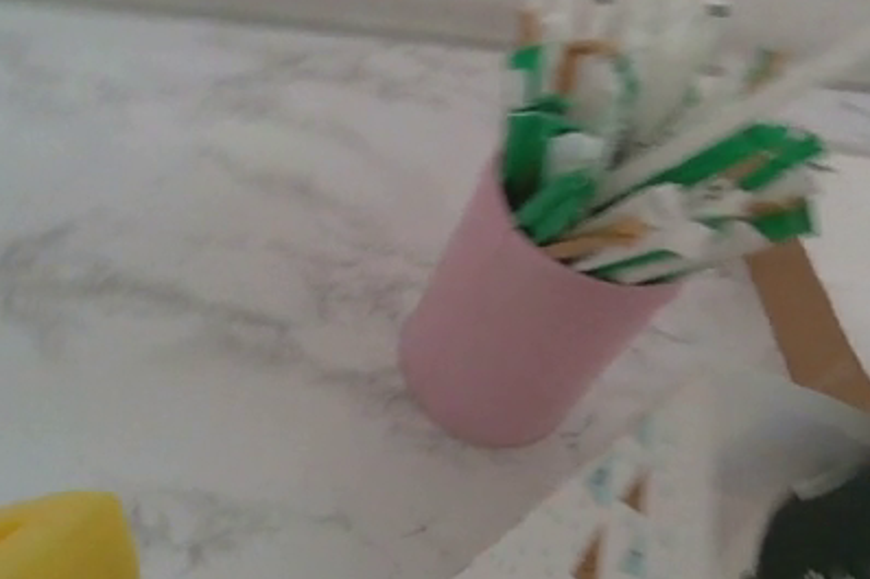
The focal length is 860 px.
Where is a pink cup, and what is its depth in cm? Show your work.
Location: (510, 337)
Opposite edges: (435, 272), (593, 377)
Size in the image = √((593 - 435)² + (377 - 272)²) = 190 px
Real size ≈ 9.3 cm
Distance = focal length · real size / size in the image = 860 · 9.3 / 190 = 42.1 cm
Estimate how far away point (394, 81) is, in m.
0.600
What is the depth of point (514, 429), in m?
0.451
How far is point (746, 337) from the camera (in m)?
0.580
